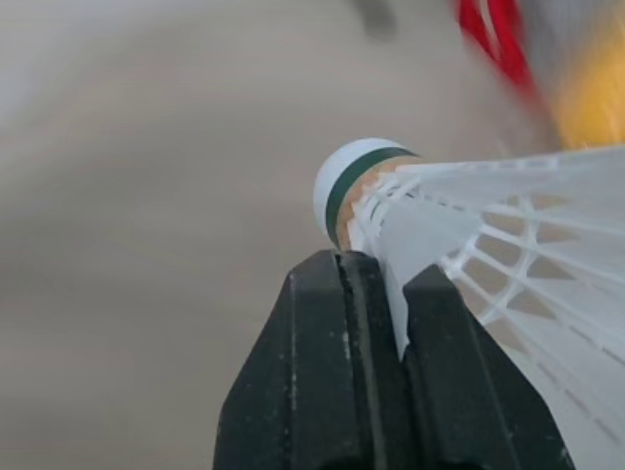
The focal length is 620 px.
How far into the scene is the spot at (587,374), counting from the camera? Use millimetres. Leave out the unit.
106

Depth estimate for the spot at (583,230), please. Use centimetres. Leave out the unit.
10.5

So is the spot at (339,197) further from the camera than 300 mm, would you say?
no

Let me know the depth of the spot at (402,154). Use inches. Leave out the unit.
4.5

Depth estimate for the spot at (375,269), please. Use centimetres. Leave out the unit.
7.9

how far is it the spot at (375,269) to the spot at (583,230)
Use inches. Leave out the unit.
1.8

